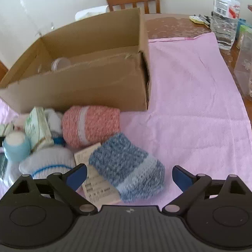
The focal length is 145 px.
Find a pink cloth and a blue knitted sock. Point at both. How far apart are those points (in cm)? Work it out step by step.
Pink cloth: at (193, 108), depth ≈ 20.5 cm
Blue knitted sock: at (127, 167), depth ≈ 13.5 cm
Gap across the image ≈ 12.2 cm
Depth gap = 20.5 − 13.5 = 7.0 cm
Straight-line distance = √(gap across the image² + depth gap²) = √(12.2² + 7.0²) = 14.1 cm
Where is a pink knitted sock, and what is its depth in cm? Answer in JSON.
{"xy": [90, 124], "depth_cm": 18.3}
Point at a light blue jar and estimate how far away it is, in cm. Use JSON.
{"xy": [16, 145], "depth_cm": 15.0}
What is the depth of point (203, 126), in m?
0.19
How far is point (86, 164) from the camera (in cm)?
16.9
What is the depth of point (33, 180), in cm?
7.4
